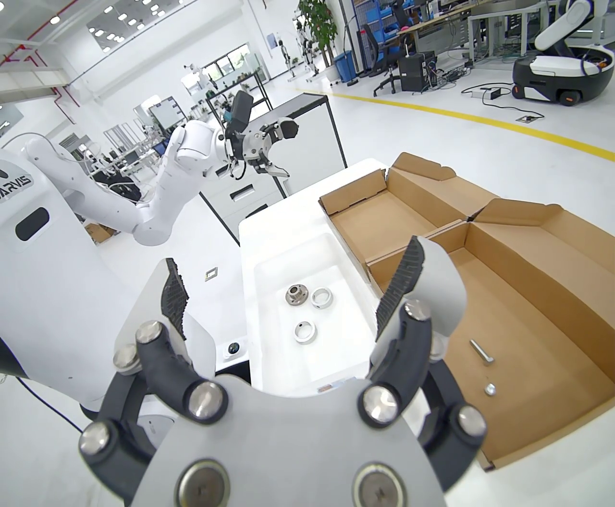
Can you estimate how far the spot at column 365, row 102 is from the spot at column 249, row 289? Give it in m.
4.03 m

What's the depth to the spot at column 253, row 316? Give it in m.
0.56 m

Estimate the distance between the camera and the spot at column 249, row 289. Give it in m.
0.64 m

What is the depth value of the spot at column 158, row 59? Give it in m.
4.92 m

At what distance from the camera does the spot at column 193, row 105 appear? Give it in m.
5.52 m

